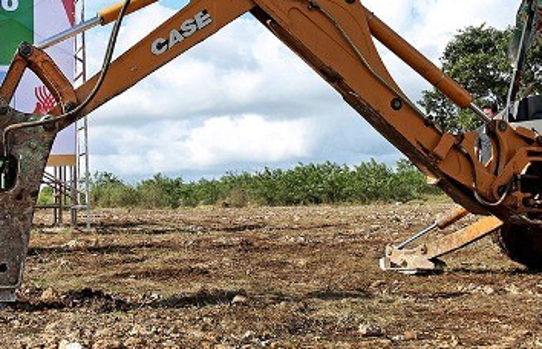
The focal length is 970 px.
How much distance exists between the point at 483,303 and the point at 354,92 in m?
1.59

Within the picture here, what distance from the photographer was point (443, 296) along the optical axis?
645 centimetres

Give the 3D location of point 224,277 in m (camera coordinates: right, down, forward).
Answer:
(-0.35, 0.77, 7.41)

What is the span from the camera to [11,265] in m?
5.68

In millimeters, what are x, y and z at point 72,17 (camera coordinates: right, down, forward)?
(-3043, -2408, 14747)

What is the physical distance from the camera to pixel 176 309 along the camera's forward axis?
5.72m

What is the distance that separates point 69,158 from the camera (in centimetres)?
1402

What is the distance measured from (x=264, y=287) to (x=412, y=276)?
53.3 inches

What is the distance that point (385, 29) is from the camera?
21.9 ft

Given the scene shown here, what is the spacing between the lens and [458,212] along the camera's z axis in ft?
26.2

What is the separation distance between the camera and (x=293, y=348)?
4.65m

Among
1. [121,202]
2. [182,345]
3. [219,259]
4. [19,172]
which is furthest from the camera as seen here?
[121,202]

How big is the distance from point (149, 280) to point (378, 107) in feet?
7.07

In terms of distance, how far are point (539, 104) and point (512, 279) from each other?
53.2 inches

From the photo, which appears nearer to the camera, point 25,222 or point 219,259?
point 25,222

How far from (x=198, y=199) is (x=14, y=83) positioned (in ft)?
57.5

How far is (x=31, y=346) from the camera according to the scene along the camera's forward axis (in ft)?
15.2

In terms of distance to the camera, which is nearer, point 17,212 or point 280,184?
point 17,212

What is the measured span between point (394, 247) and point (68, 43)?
7741mm

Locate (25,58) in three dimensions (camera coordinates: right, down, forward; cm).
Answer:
(-148, -70, 581)

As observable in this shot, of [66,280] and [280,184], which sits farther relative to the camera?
[280,184]

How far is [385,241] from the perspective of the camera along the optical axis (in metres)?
10.7

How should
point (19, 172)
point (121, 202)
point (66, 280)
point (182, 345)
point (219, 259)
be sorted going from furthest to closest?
point (121, 202) → point (219, 259) → point (66, 280) → point (19, 172) → point (182, 345)
